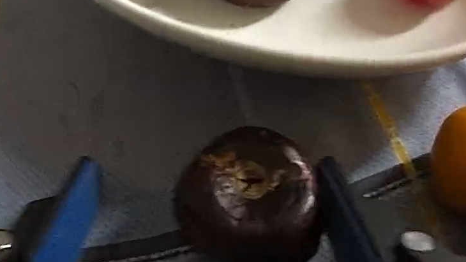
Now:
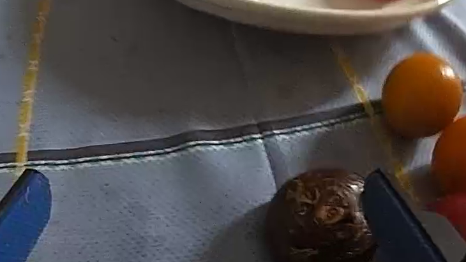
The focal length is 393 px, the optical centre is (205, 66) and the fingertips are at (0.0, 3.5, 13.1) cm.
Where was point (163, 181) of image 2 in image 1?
out of view
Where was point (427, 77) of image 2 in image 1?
out of view
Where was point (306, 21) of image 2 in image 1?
[331, 66]
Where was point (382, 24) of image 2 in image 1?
[436, 66]
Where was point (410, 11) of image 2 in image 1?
out of view
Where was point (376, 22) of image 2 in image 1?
[423, 63]
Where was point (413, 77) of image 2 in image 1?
out of view
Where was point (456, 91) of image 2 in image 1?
out of view
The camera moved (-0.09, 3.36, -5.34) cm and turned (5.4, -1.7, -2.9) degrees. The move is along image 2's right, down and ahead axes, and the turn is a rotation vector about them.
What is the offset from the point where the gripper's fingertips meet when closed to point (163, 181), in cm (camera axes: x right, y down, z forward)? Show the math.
Match in image 1: out of view, so can't triangulate
Depth ≈ 14.8 cm
Right of the camera ≈ -1.6 cm
Down from the camera ≈ 4.5 cm
From the fingertips = (right, down, depth) - fingertips = (-1.6, 4.5, 14.8) - (0.0, 3.5, 13.1) = (-1.6, 1.0, 1.7) cm
Between the fingers? maybe
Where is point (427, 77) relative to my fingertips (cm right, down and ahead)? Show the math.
Match in image 1: out of view, so can't triangulate
Depth ≈ 14.2 cm
Right of the camera ≈ 9.0 cm
Down from the camera ≈ 0.5 cm
From the fingertips = (right, down, depth) - fingertips = (9.0, 0.5, 14.2) - (0.0, 3.5, 13.1) = (9.0, -3.0, 1.1) cm
Between the fingers? no
